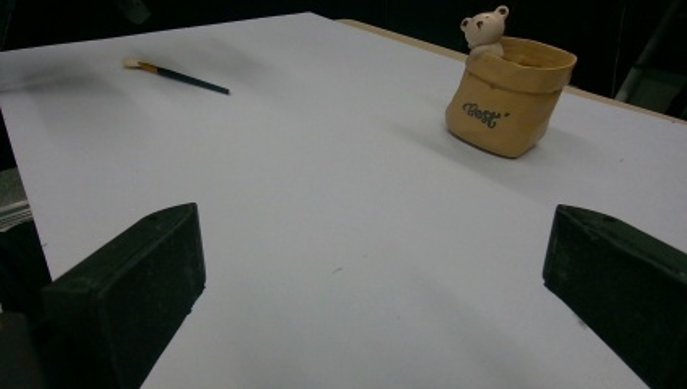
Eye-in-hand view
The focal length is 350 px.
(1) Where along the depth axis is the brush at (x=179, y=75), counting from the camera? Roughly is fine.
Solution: 0.40 m
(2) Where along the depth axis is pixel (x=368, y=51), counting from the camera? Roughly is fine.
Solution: 0.51 m
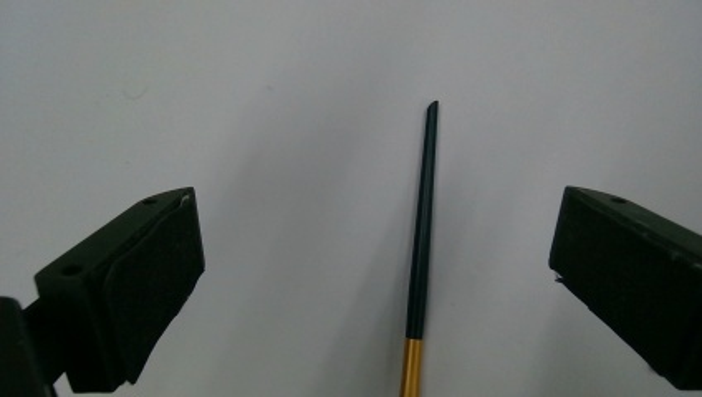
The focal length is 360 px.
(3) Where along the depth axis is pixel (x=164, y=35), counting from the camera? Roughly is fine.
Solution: 0.20 m
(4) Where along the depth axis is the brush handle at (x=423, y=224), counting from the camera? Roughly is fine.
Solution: 0.16 m
